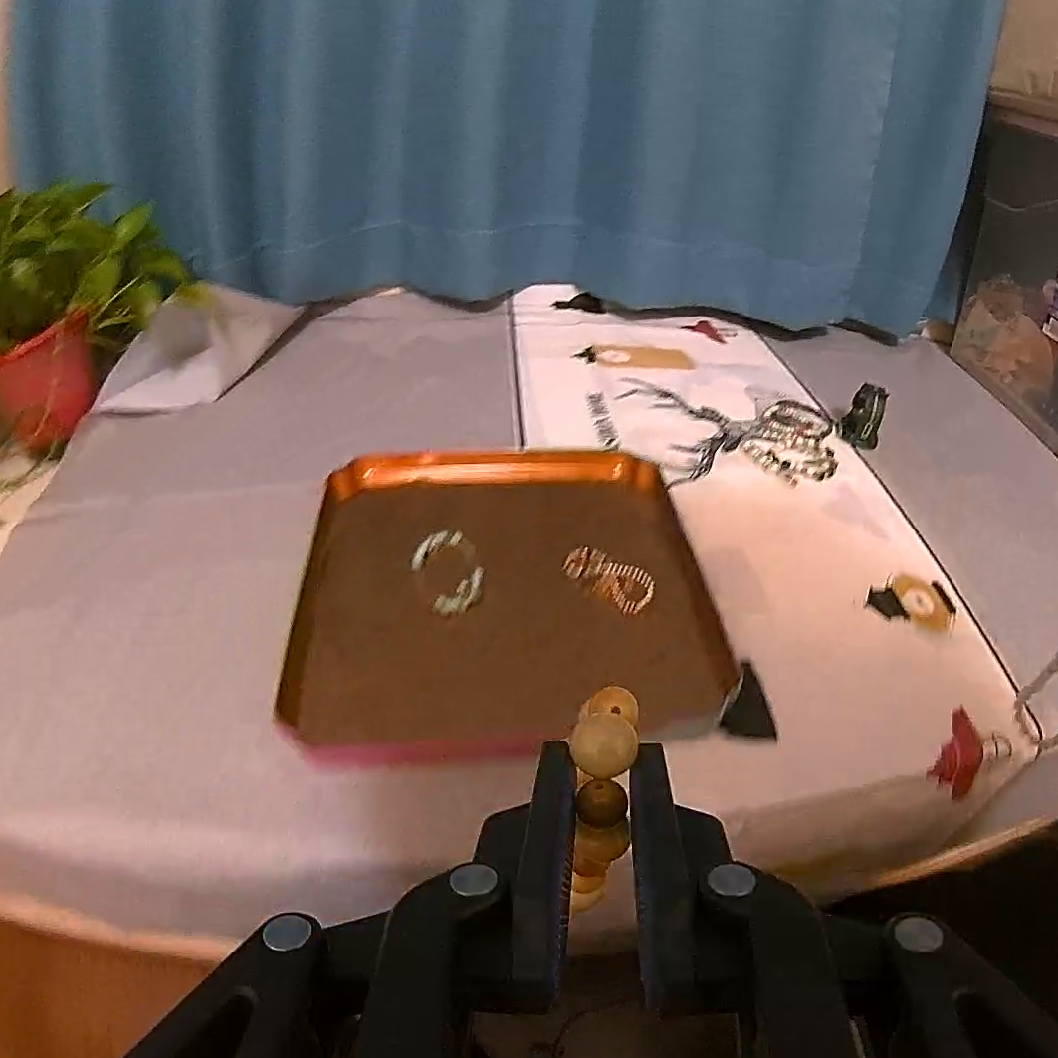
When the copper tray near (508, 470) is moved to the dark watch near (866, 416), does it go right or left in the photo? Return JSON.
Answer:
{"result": "right"}
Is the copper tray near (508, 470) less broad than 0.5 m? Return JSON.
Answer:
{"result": true}
